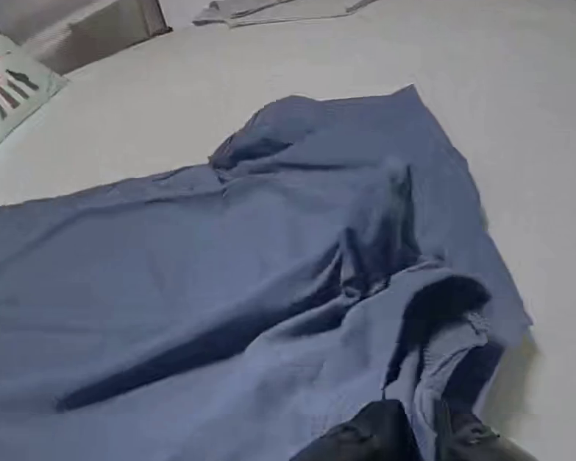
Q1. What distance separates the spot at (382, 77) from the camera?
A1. 47.6cm.

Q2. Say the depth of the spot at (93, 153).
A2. 60.3cm.

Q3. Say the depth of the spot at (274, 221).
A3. 29.7cm.

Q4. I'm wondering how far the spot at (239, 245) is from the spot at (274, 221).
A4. 3.0cm.

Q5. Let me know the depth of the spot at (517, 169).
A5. 28.1cm.

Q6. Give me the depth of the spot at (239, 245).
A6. 29.4cm.

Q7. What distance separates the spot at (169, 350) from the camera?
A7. 23.5cm.

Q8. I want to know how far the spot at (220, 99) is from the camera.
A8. 57.8cm.

